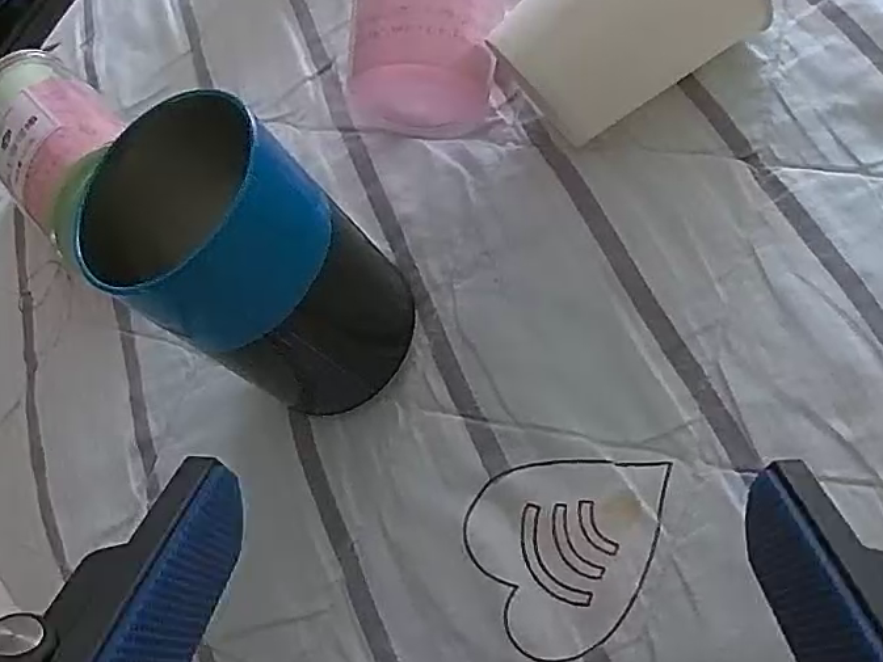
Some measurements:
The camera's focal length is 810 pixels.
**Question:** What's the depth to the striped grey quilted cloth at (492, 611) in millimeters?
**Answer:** 232mm

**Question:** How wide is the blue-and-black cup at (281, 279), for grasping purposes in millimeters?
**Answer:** 58mm

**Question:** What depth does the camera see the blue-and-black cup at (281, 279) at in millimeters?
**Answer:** 216mm

